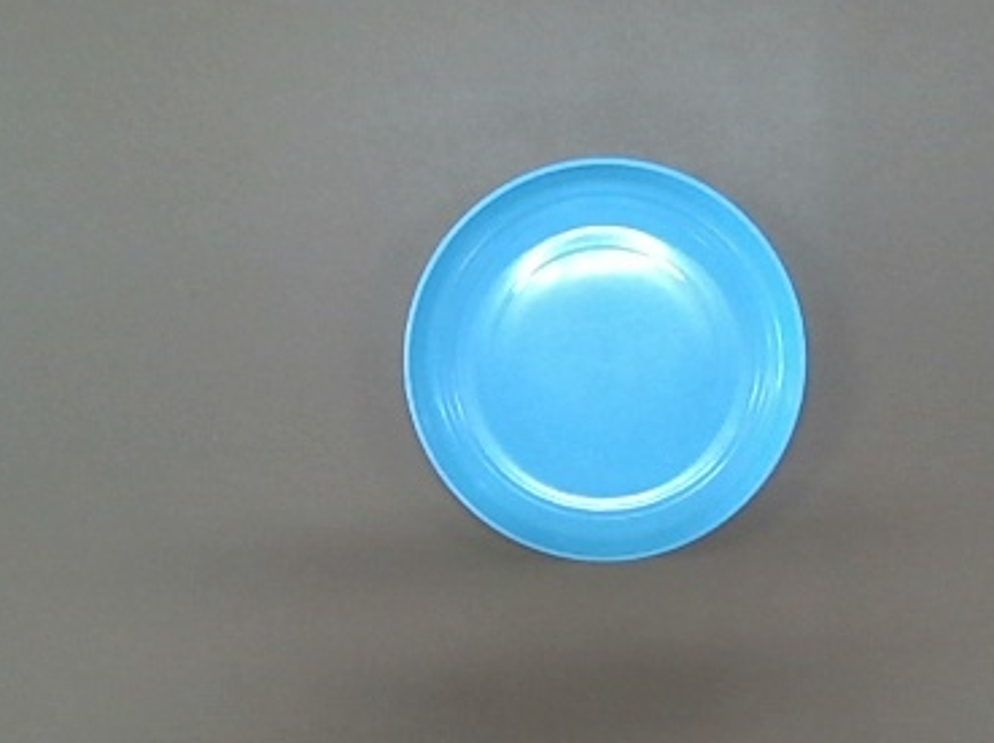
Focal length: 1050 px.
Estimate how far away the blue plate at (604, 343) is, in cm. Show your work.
Actual span: about 19.4 cm
Edges: (463, 500), (745, 218)
Span in the image = sqrt((745 - 463)^2 + (500 - 218)^2) = 399 px
Distance = focal length * actual span / span in the image = 1050 * 19.4 / 399 = 51.1 cm
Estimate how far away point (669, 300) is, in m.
0.521
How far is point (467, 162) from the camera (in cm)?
51.5
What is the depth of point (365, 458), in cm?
54.5
